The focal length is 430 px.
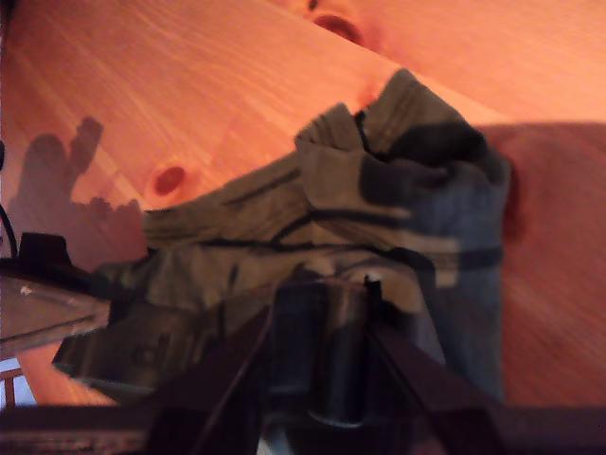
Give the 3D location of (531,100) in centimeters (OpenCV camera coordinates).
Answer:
(8.4, -4.8, 16.3)

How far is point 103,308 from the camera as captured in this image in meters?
0.195

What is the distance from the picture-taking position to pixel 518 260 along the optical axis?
15.9cm

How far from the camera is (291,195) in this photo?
20.4 cm

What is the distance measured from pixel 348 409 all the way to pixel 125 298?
147 millimetres

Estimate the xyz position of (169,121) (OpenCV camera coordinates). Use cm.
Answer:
(-8.9, -6.8, 27.6)

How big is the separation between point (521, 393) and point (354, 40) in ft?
0.551

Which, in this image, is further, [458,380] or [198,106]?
[198,106]

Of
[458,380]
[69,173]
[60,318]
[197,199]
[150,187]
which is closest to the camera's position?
[458,380]

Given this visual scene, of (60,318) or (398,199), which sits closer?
(398,199)

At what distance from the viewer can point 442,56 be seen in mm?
184

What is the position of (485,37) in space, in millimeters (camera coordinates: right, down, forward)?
(71, -77, 175)

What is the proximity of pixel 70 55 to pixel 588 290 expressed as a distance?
39.3 cm

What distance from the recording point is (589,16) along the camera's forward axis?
15.5cm

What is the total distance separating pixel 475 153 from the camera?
155 mm

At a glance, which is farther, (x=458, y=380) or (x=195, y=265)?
(x=195, y=265)

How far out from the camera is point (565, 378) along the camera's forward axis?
0.147 meters

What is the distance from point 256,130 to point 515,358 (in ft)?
0.540

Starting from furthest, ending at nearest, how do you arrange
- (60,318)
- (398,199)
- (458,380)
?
(60,318)
(398,199)
(458,380)

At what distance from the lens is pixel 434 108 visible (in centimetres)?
16.0

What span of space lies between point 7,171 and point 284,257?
0.337 metres

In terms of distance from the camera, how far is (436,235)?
0.489 ft

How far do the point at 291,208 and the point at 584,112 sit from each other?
121mm
